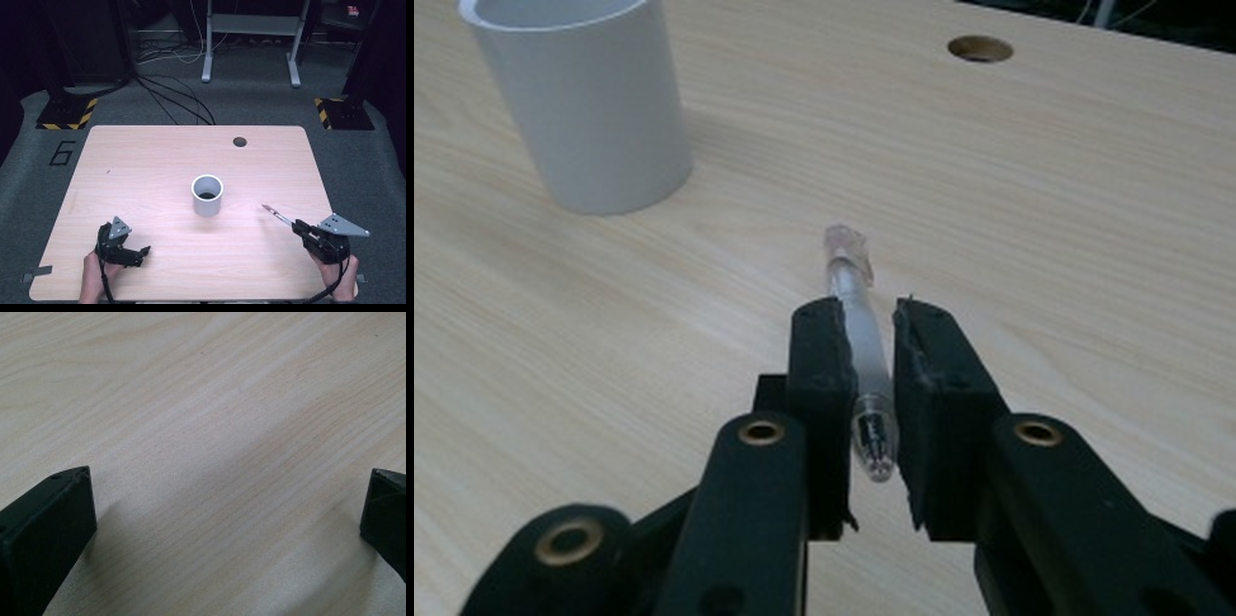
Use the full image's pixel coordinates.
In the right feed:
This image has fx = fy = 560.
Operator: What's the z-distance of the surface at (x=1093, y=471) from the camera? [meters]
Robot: 0.06 meters
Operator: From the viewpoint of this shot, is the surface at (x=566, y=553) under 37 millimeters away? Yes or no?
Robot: no
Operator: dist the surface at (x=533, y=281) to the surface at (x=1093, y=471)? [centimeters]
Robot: 26 centimeters
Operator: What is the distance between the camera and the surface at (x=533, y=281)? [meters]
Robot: 0.26 meters
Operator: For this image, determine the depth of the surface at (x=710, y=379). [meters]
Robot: 0.22 meters
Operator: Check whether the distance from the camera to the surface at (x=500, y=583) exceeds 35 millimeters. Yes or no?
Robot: yes
